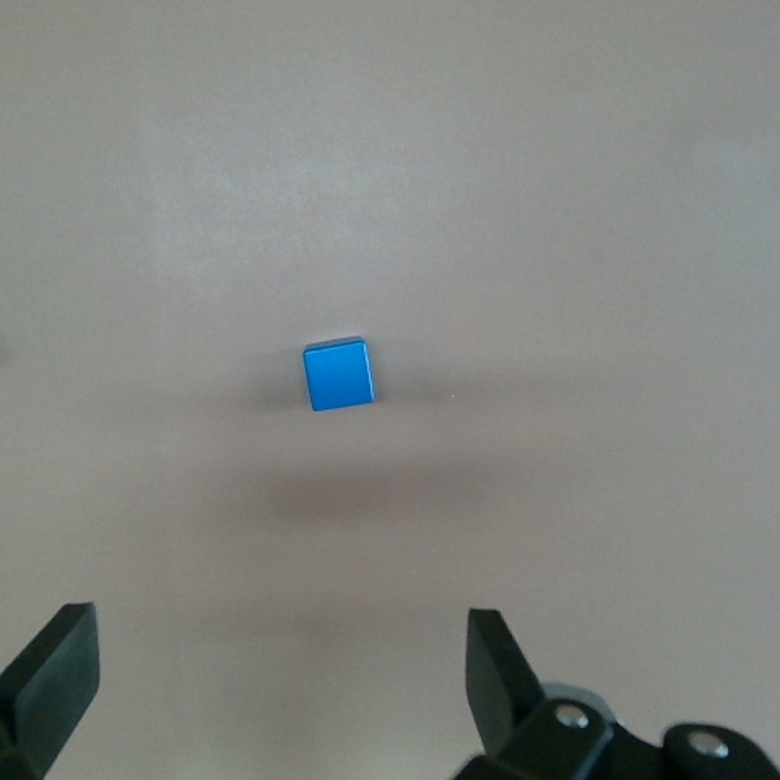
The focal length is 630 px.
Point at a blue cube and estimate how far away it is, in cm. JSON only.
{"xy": [337, 366], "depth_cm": 49.1}
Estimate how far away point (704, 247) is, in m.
0.519
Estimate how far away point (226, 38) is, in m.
0.492
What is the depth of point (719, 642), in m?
0.584
